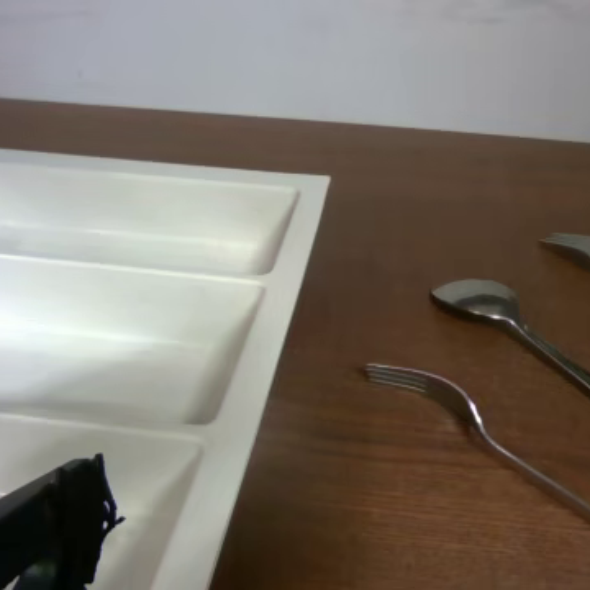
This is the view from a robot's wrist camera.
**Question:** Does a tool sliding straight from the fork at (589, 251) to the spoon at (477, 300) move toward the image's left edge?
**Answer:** yes

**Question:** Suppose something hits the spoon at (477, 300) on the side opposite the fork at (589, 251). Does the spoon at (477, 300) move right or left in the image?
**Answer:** right

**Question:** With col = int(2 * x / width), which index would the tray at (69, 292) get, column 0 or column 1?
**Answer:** column 0

